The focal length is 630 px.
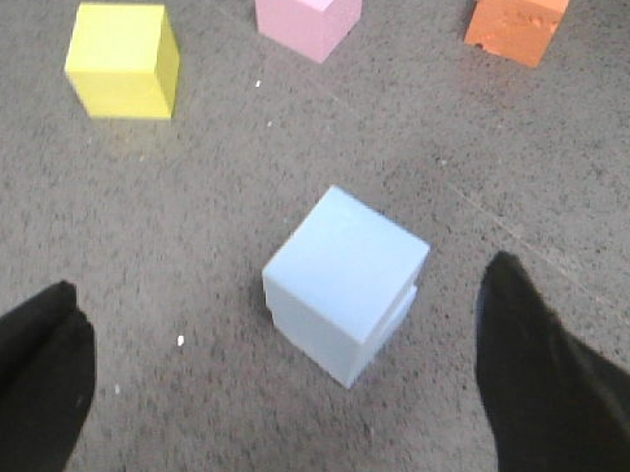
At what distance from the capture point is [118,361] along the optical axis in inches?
15.84

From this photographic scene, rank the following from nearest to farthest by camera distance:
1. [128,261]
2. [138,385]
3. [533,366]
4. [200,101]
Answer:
[533,366] < [138,385] < [128,261] < [200,101]

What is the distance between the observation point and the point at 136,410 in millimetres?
391

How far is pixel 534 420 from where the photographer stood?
92 mm

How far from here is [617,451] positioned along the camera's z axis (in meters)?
0.074

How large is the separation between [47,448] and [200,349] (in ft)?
1.044

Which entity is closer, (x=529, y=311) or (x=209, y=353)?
(x=529, y=311)

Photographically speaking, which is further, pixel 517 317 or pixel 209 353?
pixel 209 353

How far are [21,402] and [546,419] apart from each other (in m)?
0.070

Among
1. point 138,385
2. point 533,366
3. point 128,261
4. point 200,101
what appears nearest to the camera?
point 533,366

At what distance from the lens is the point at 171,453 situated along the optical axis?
0.381 metres

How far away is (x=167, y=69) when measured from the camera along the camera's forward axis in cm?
45.8

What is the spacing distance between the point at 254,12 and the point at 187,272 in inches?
9.21

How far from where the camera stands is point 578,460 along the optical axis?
3.19 inches

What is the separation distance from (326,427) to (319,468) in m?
0.023

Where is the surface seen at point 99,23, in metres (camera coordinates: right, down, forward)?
(-0.152, -0.149, 0.437)

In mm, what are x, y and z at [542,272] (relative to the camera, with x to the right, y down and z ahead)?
(151, 24, 430)

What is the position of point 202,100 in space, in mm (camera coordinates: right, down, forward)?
(-87, -105, 483)

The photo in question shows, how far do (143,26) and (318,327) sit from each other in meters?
0.256

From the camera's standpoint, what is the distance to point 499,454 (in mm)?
101

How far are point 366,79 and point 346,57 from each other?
26 mm

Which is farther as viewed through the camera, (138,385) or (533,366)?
(138,385)

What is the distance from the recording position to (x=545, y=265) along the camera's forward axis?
432 mm
